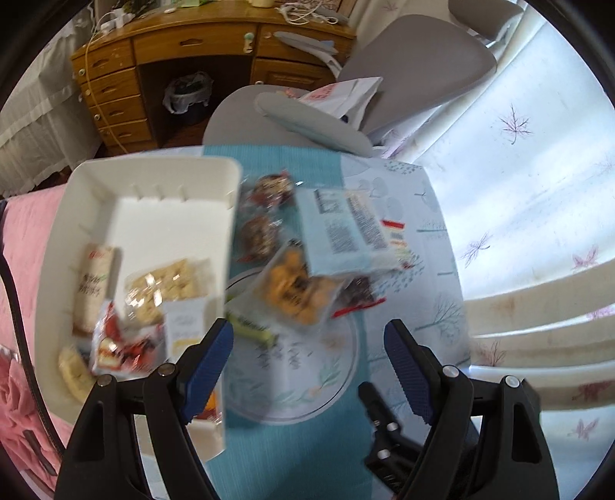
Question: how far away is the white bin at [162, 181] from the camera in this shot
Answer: 9.9 inches

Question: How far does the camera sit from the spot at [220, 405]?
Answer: 6.5 inches

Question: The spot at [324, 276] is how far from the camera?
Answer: 10.4 inches

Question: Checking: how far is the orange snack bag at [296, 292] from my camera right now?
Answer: 9.7 inches

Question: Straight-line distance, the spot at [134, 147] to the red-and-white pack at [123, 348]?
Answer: 48.7 inches

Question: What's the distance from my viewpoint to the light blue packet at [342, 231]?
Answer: 11.5 inches

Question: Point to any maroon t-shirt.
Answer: can't see any maroon t-shirt

